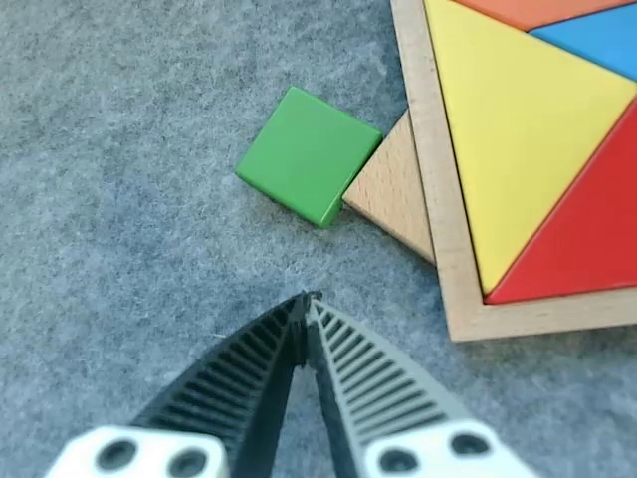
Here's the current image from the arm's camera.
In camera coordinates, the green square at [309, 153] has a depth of 5.5 inches.
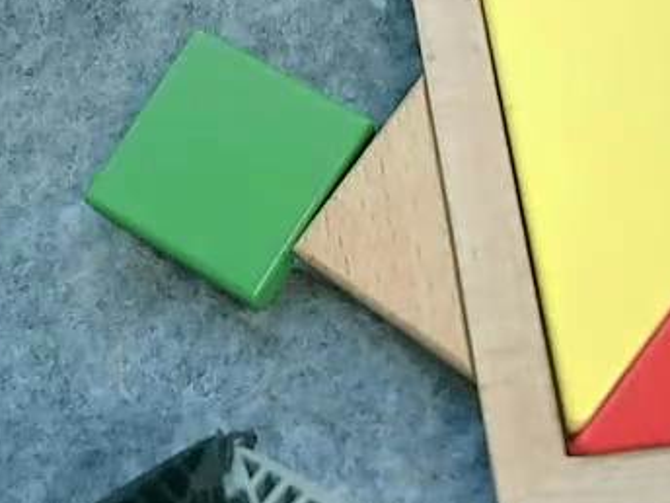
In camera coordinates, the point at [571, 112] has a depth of 5.3 inches.
